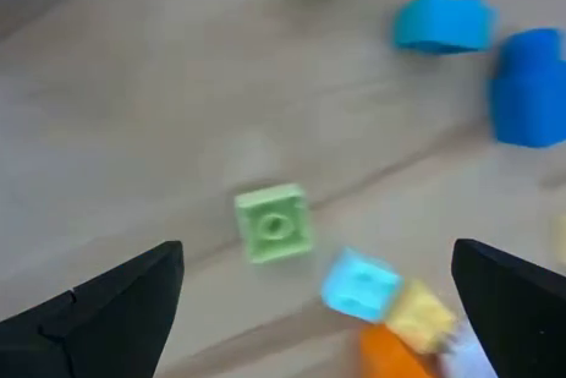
Is the fingertip distance to the pale blue block located at x=358, y=285 shorter than 49 millimetres?
a. Yes
b. No
Answer: b
What left-right and up-down translation of the end effector aligns it with the orange block located at x=402, y=368, leaving depth alone?
a. left: 56 millimetres; up: 119 millimetres
b. right: 56 millimetres; up: 119 millimetres
c. right: 56 millimetres; down: 119 millimetres
d. left: 56 millimetres; down: 119 millimetres
Answer: c
how far sideways is the yellow block located at x=421, y=315 from the tool tip
a. right: 69 millimetres
b. left: 69 millimetres
Answer: a
Give the lateral move that would center the gripper on the light green block located at x=273, y=222.
Answer: left: 17 millimetres
For this image, determine the depth of the yellow block located at x=421, y=315.
a. 116 millimetres
b. 231 millimetres
c. 29 millimetres
d. 58 millimetres
Answer: b
